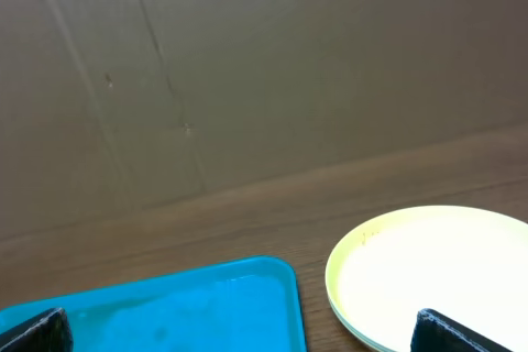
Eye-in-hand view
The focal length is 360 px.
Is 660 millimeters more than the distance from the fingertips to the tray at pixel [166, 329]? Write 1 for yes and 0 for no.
1

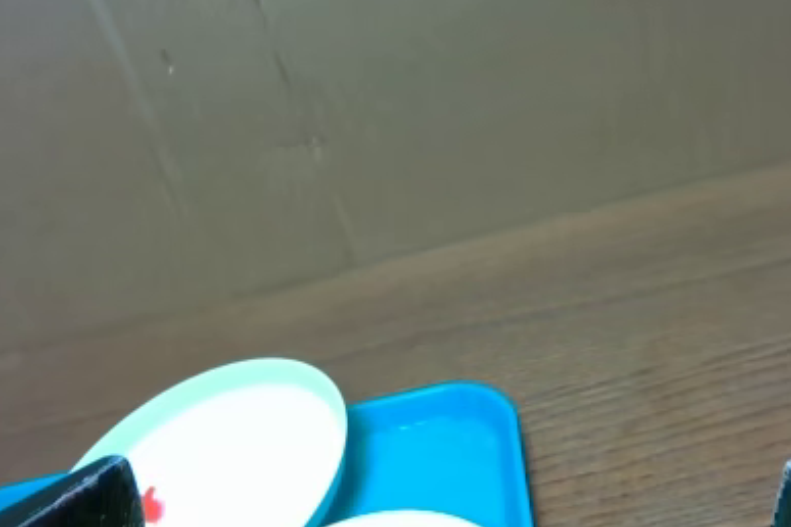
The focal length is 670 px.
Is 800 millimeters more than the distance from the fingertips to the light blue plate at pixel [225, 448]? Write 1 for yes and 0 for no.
1

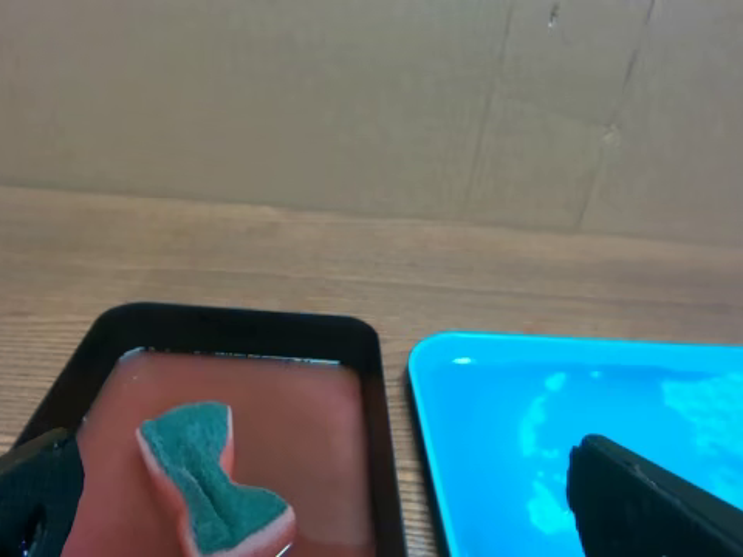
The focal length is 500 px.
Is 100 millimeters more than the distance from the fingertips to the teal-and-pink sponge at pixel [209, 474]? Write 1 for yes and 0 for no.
0

